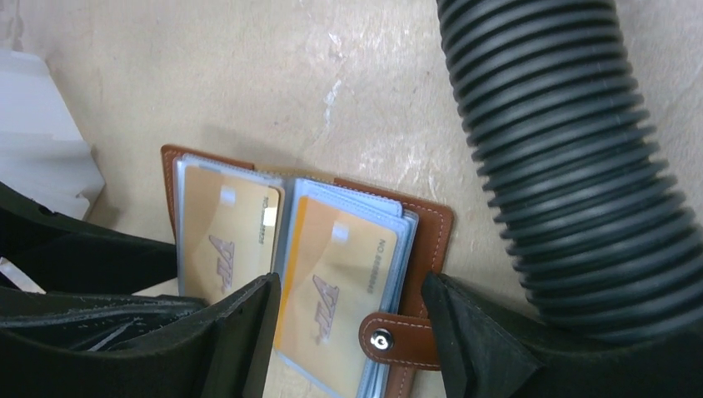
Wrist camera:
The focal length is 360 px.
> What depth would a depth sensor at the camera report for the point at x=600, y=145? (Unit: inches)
Approximately 3.4 inches.
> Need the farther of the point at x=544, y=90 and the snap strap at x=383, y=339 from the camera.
The snap strap at x=383, y=339.
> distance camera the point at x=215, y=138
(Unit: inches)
Approximately 8.7 inches.
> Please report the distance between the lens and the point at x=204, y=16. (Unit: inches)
Approximately 8.5 inches.
